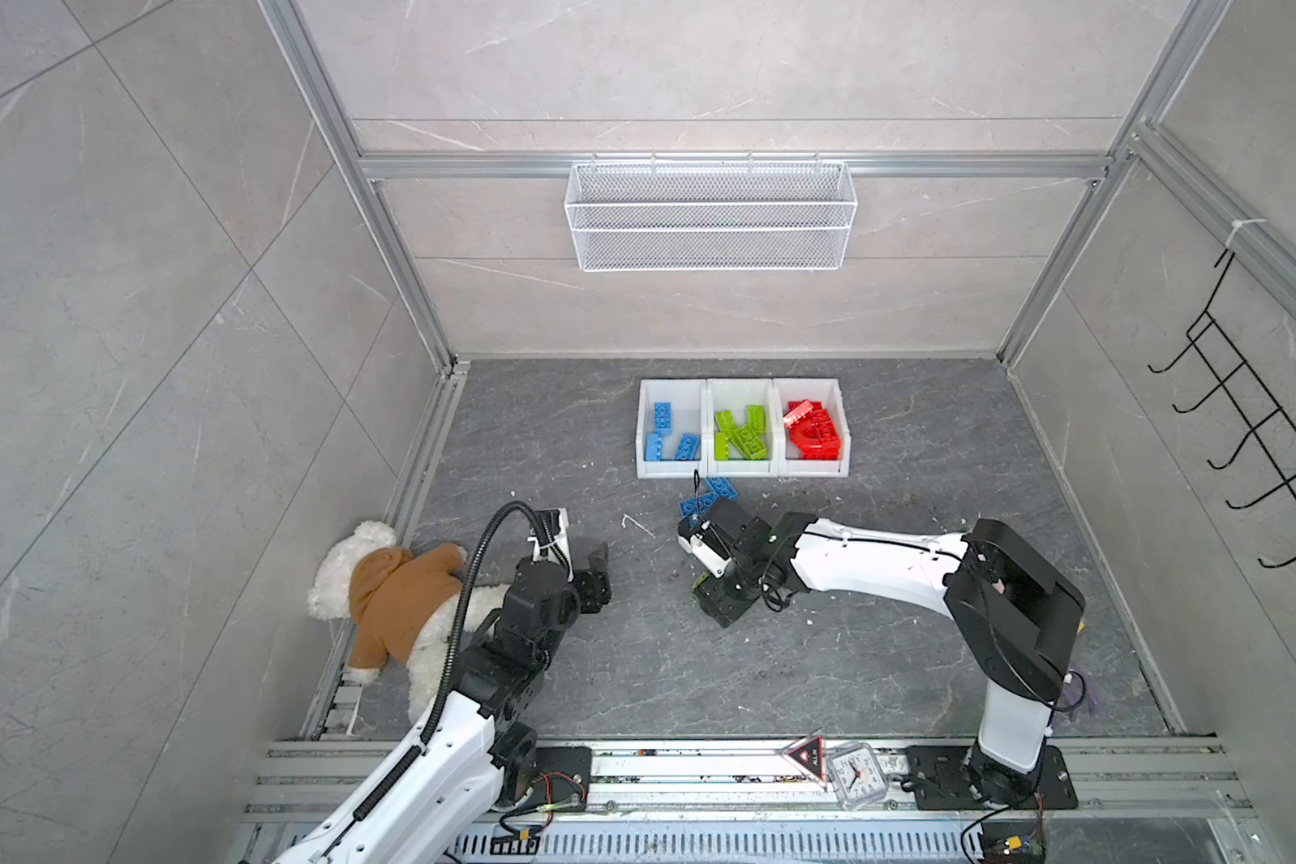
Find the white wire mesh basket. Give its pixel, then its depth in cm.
(774, 223), 90.0 cm
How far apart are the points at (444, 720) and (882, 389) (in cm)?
92.9
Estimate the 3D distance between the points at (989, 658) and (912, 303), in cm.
81.8
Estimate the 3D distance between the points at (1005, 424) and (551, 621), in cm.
91.4
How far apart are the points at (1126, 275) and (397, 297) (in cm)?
126.0
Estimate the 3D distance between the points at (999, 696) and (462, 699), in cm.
51.4
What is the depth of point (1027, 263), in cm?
110.4
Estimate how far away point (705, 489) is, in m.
1.017
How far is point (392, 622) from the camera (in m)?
0.810
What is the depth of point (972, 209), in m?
1.017
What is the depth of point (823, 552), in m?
0.604
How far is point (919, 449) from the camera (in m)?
1.093
